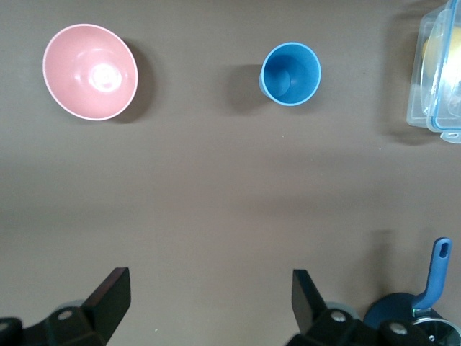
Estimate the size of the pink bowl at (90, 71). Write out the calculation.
True size ≈ 13.7 cm
Edge pixels: (58, 103), (121, 40)
Size in pixels = √((121 − 58)² + (103 − 40)²) = 89 px
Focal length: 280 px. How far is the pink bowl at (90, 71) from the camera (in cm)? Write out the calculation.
Distance from the camera = focal length × true size / size in pixels = 280 × 13.7 / 89 = 43.1 cm
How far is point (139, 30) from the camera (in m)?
0.450
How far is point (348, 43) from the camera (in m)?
0.480
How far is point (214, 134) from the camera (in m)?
0.497
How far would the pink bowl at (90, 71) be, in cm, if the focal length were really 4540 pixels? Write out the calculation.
Distance from the camera = focal length × true size / size in pixels = 4540 × 13.7 / 89 = 698.9 cm
